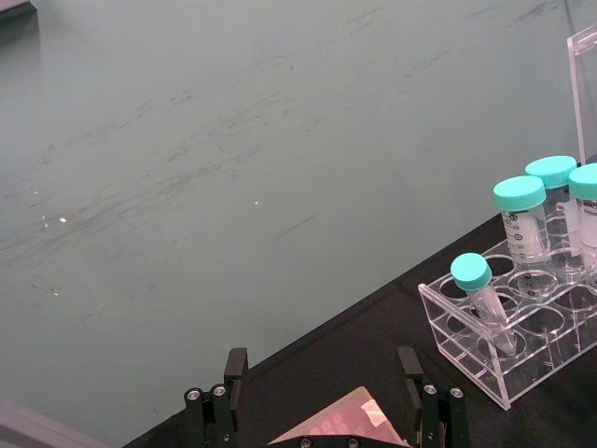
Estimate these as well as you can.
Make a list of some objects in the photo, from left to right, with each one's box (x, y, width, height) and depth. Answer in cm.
tube with teal cap: [451, 253, 66, 104]; 31.0 cm
tube with teal cap: [493, 175, 56, 89]; 27.0 cm
tube with teal cap: [525, 155, 53, 90]; 29.0 cm

